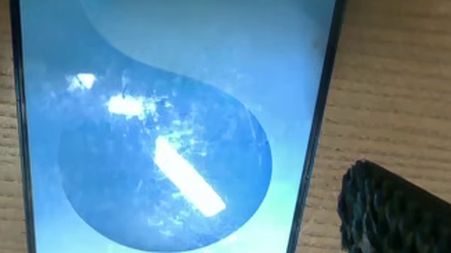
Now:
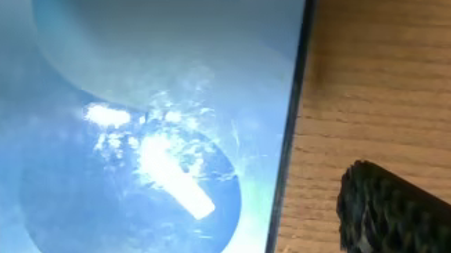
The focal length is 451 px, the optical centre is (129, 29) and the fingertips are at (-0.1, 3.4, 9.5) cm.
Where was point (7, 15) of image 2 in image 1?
out of view
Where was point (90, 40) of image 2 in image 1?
[130, 8]
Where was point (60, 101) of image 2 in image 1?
[101, 67]
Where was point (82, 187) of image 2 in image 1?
[118, 148]
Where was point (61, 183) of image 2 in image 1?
[98, 143]
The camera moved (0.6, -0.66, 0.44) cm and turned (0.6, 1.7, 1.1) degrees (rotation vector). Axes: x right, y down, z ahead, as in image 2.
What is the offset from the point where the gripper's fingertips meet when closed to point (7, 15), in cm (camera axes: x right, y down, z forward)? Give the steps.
In image 1: out of view, so can't triangulate
Depth: about 9.4 cm
Right of the camera = (x - centre x) * depth / focal length = (7 - 129) * 9.4 / 451 = -2.5 cm
Down from the camera = (y - centre y) * depth / focal length = (15 - 29) * 9.4 / 451 = -0.3 cm
From the fingertips = (right, down, depth) - fingertips = (-2.5, -0.3, 9.4) - (-0.1, 3.4, 9.5) = (-2.4, -3.7, -0.1) cm
Between the fingers? no
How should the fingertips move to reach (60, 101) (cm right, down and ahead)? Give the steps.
In image 1: (101, 67)
Lens distortion: small
With the camera's turn undone = (101, 67) rotated by (-0.6, -1.7, -1.1) degrees = (88, 73)
Parallax in x = 88 - 60 = 28 px
Pixels from centre = 88 - 129 = -41 px
Depth = (focal length * move right - pixels from centre * move ahead) / parallax = (451 * 0.6 - (-41) * 0.44) / 28 = (270.6 - (-18.04)) / 28 = 288.64 / 28 = 10.3 cm
Right of the camera = (x - centre x) * depth / focal length = (60 - 129) * 10.3 / 451 = -1.6 cm
Down from the camera = (y - centre y) * depth / focal length = (101 - 29) * 10.3 / 451 = 1.6 cm
From the fingertips = (right, down, depth) - fingertips = (-1.6, 1.6, 10.3) - (-0.1, 3.4, 9.5) = (-1.5, -1.8, 0.8) cm
Between the fingers? maybe
